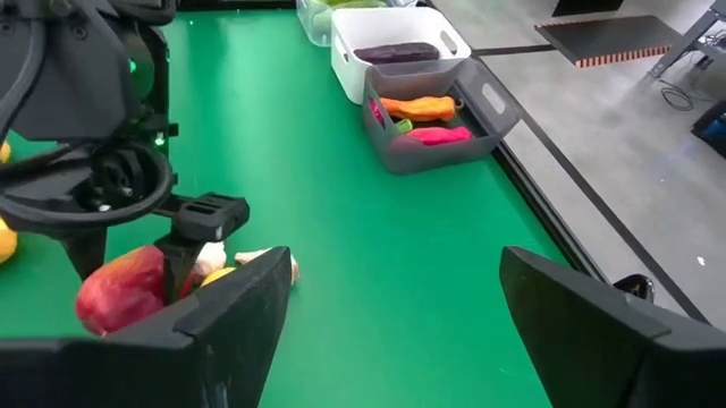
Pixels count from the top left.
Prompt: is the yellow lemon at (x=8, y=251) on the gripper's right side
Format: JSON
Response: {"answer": false}

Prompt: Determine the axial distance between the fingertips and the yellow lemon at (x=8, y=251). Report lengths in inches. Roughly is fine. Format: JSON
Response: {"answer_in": 8}

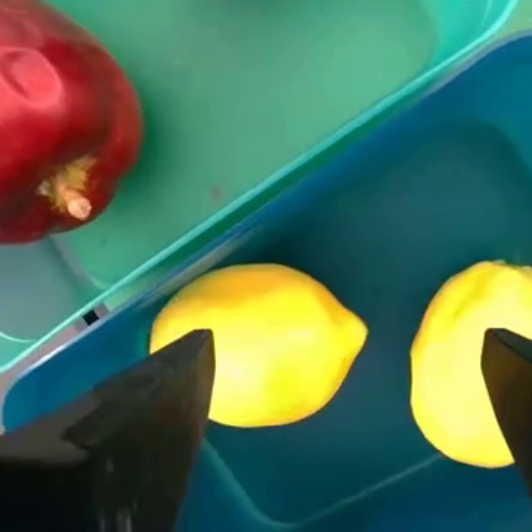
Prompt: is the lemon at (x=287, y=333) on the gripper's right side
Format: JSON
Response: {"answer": false}

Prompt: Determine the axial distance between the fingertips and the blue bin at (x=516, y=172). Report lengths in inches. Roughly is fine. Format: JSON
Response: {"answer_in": 3}

